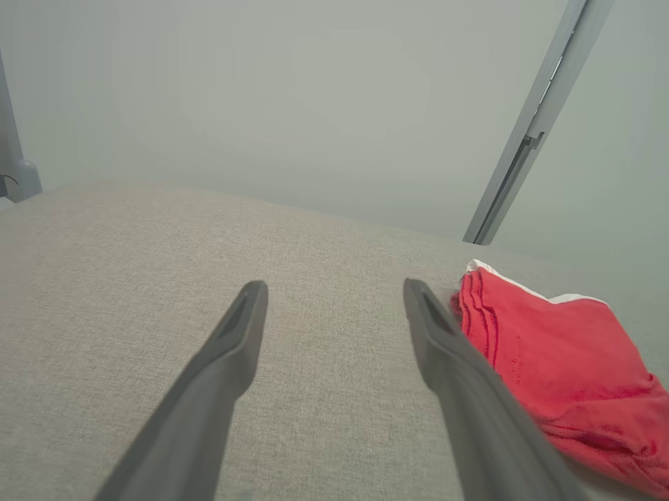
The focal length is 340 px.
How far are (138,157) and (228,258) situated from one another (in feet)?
1.733

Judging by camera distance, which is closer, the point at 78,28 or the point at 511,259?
the point at 511,259

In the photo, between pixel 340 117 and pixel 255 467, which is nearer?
pixel 255 467

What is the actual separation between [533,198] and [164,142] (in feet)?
2.553

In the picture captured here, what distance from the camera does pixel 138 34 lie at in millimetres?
588

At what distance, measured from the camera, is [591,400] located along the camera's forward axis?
0.195m

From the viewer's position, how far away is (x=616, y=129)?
0.671 meters

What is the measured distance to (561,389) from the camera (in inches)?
7.81

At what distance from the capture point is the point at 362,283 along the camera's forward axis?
0.316 metres

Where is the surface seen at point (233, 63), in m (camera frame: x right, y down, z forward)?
(-0.177, -0.330, 0.616)

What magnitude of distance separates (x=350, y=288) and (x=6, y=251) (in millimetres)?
288

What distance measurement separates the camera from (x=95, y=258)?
11.23 inches

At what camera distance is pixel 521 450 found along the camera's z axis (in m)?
0.054

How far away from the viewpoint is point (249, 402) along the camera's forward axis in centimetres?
19.7

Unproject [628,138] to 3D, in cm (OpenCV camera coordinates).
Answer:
(59.9, -22.9, 67.7)

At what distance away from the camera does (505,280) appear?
0.939ft

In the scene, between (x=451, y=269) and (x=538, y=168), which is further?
(x=538, y=168)

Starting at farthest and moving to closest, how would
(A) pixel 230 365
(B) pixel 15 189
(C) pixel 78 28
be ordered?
(B) pixel 15 189
(C) pixel 78 28
(A) pixel 230 365

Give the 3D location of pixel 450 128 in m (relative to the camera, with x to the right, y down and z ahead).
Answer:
(0.228, -0.240, 0.676)

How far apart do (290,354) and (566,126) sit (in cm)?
73.8

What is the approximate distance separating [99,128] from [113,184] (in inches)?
13.52

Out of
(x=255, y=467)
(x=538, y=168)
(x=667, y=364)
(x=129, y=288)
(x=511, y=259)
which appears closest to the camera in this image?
(x=255, y=467)

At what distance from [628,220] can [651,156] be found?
0.475ft
